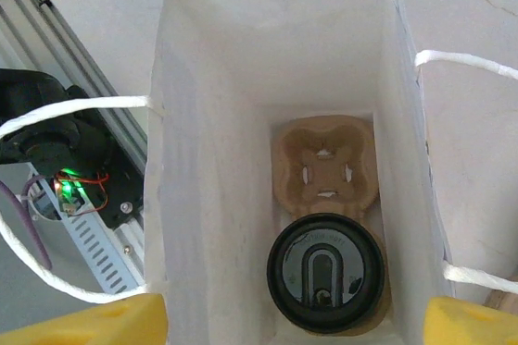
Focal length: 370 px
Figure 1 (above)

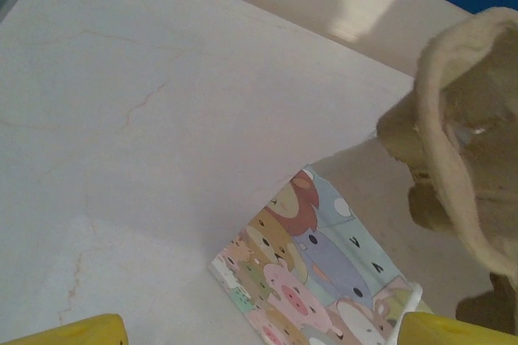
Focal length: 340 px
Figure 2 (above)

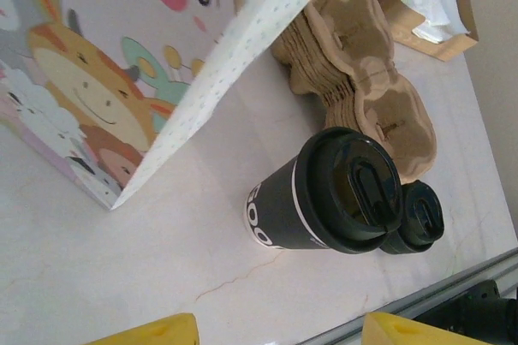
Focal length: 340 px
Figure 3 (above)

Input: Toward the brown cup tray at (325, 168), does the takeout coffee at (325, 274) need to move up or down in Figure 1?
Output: up
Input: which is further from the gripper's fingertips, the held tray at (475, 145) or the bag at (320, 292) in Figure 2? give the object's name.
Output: held tray
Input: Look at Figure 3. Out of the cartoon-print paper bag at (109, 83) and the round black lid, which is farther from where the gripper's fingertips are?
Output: round black lid
